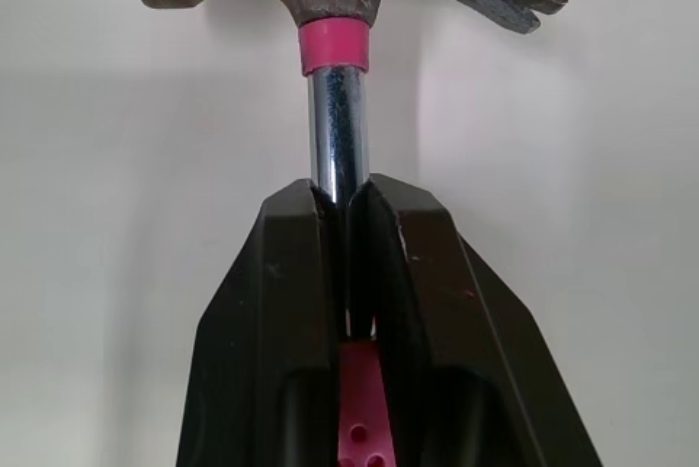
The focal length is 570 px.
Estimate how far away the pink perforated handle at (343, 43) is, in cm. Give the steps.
Actual span ~ 1.2 cm
Opposite edges: (301, 47), (368, 42)
Span in the image = sqrt((368 - 301)**2 + (47 - 42)**2) = 67 px
Distance = focal length * actual span / span in the image = 570 * 1.2 / 67 = 10.2 cm
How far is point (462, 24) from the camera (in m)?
0.124
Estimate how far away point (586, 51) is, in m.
0.123
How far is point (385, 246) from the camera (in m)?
0.079
